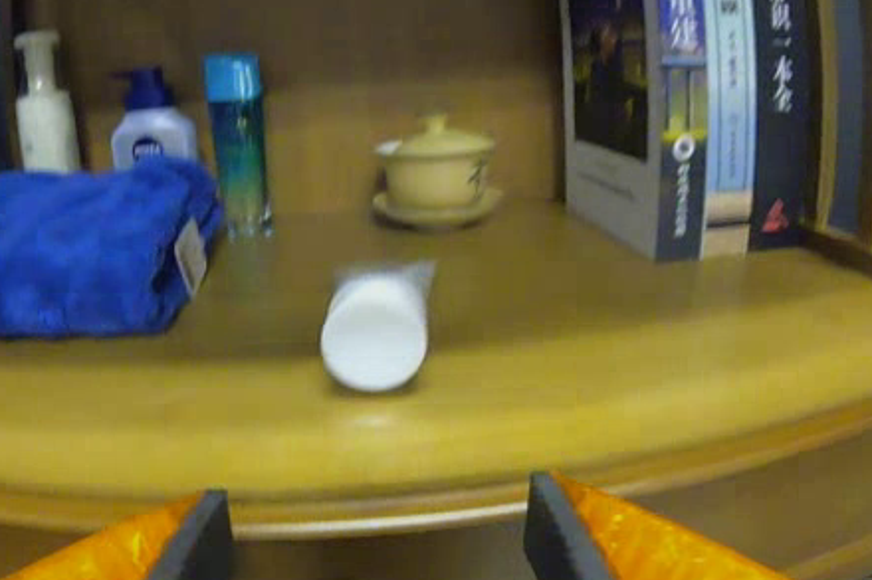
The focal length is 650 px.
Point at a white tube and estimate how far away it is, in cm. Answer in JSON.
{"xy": [377, 327], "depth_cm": 24.6}
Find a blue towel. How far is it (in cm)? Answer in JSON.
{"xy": [48, 250], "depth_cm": 30.7}
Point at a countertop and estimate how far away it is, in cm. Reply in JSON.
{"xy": [672, 373], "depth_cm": 24.4}
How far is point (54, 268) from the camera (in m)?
0.300
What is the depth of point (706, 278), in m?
0.336
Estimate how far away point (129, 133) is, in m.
0.475
